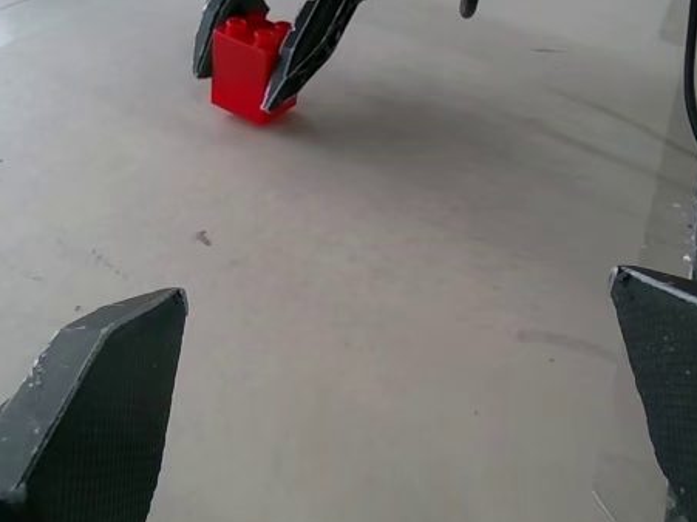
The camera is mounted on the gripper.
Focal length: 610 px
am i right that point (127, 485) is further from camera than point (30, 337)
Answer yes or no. No.
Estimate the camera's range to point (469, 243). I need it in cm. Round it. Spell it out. Twenty-four centimetres.
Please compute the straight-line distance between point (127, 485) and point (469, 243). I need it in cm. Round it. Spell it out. Eighteen centimetres.
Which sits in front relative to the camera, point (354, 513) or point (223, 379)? Point (354, 513).
